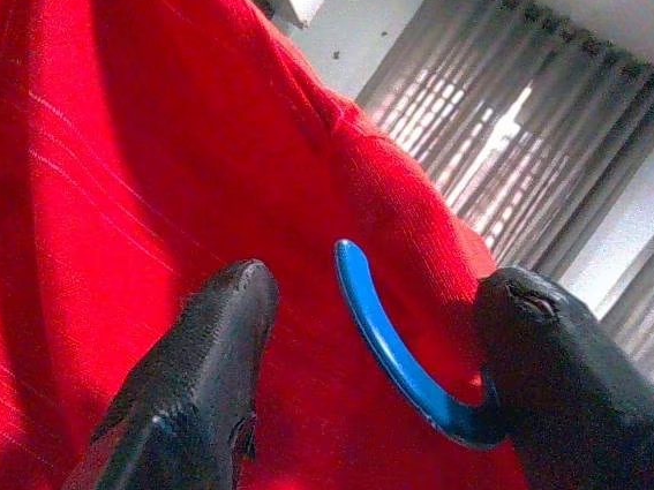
Give me the depth of the spot at column 333, row 168. In mm, please.
=> 121
What's the depth of the spot at column 96, row 452 in this frame in mm?
=> 57
What's the depth to the spot at column 350, row 174 in mm?
=> 117
Can you measure the spot at column 242, row 351 to the spot at column 333, row 168 in mm?
=> 61
How far away from the viewer does the spot at column 242, row 351 sit in mm?
=> 76
